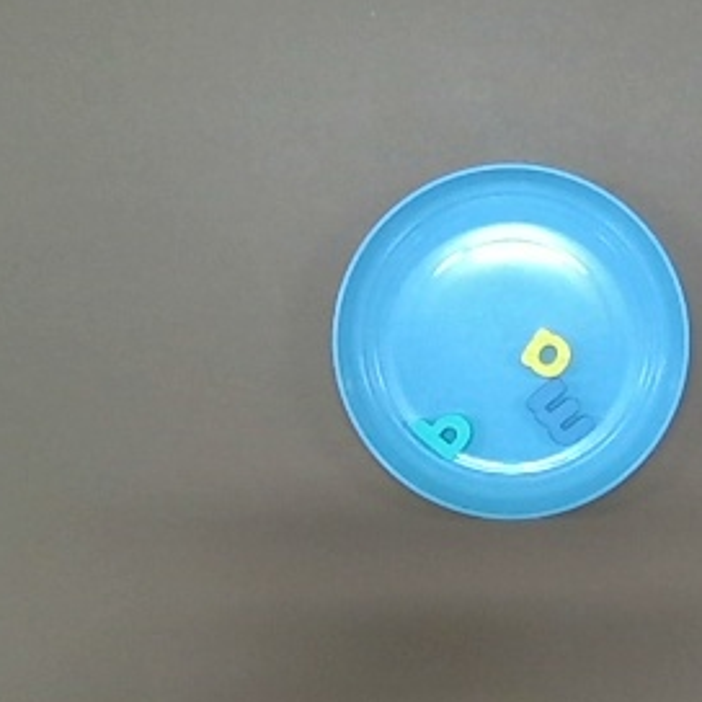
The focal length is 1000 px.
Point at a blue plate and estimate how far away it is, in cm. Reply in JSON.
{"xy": [514, 316], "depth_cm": 57.0}
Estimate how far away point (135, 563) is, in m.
0.595
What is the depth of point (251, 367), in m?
0.582
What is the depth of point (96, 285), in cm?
57.8
